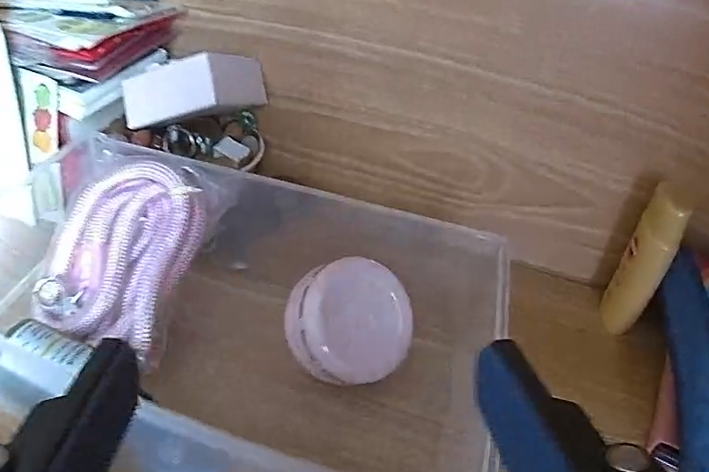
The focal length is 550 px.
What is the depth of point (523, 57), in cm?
30.9
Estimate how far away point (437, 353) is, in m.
0.296
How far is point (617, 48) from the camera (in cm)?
28.1
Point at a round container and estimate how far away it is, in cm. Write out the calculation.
Position in the image: (349, 323)
Opposite edges: (349, 257), (349, 384)
Size in the image = 384 - 257 = 127 px
Real size ≈ 6.1 cm
Depth = focal length × real size / size in the image = 550 × 6.1 / 127 = 26.4 cm
